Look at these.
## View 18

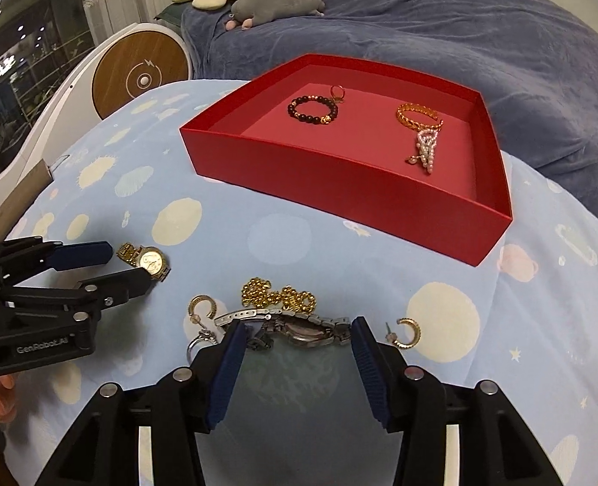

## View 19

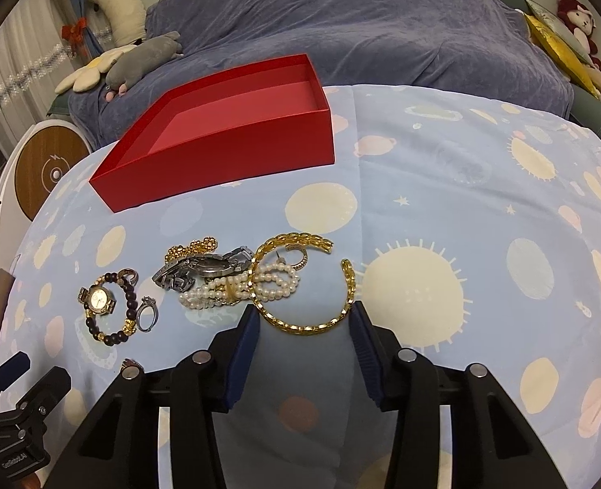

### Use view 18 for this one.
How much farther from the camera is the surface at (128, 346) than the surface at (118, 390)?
Looks like 73 mm.

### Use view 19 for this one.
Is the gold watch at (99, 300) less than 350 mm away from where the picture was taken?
Yes.

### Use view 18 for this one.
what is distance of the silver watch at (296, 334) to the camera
Its depth is about 129 mm.

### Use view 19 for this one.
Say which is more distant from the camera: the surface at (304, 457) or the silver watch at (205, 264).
My answer is the silver watch at (205, 264).

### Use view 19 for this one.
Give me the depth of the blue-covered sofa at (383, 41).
Depth: 545 mm.

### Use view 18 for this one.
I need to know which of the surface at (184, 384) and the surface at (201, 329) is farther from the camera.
the surface at (201, 329)

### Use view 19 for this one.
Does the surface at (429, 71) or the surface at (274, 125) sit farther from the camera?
The surface at (429, 71) is farther.

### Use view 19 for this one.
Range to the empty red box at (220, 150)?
It's roughly 179 mm from the lens.

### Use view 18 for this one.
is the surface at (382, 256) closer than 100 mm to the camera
No.

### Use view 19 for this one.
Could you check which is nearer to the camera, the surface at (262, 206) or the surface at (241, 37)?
The surface at (262, 206), I think.

